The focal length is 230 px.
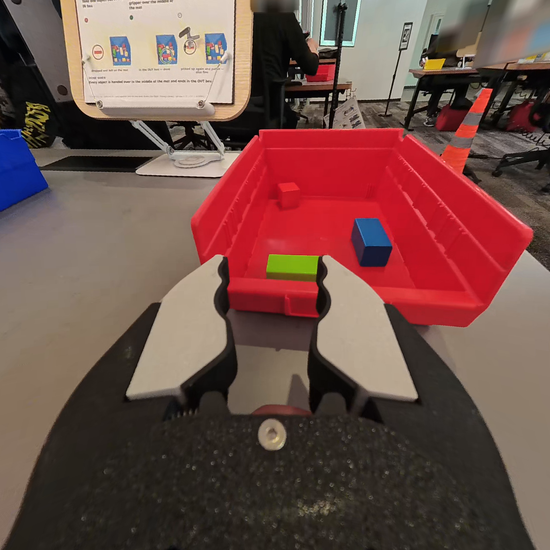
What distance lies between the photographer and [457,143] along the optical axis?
4.718 feet

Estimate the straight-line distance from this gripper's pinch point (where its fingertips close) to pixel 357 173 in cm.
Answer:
31.1

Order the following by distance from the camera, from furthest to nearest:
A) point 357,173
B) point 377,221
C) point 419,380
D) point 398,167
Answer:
point 357,173 > point 398,167 > point 377,221 > point 419,380

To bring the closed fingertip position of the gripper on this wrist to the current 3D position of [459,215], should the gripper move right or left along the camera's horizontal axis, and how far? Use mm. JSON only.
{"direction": "right", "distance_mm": 157}

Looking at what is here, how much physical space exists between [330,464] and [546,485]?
0.187m

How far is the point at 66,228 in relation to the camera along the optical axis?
0.360 metres

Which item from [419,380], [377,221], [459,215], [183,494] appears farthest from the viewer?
[377,221]

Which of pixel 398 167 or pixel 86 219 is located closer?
pixel 398 167

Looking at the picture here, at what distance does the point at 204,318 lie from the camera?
0.274 ft

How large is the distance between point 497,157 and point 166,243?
354.6 centimetres

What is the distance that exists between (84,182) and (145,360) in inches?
24.27

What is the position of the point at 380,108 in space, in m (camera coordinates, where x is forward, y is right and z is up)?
(4.803, 2.191, 3.461)

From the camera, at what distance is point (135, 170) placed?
1.814 feet

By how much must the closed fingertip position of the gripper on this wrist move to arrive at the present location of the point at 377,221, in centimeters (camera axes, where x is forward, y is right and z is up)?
(14.1, 12.7, 5.6)

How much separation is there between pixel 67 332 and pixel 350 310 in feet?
0.864

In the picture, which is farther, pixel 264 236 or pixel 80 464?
pixel 264 236

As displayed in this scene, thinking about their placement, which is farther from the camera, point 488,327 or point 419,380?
point 488,327

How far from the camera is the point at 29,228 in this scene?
0.363m

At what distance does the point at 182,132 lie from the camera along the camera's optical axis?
3.644 metres

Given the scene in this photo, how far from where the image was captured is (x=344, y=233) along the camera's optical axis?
0.322 metres

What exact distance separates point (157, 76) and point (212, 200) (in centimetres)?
39.3

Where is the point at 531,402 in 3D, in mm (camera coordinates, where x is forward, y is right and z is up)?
(163, 181, -90)

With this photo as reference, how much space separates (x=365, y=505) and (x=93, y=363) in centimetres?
23.2

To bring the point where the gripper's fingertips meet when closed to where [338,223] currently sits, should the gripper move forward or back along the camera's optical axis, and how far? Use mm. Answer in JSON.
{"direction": "forward", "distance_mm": 198}

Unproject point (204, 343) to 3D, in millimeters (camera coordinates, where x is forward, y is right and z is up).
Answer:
(74, -23, -22)

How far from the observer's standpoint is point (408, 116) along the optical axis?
3563mm

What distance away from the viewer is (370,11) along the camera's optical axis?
407.7 centimetres
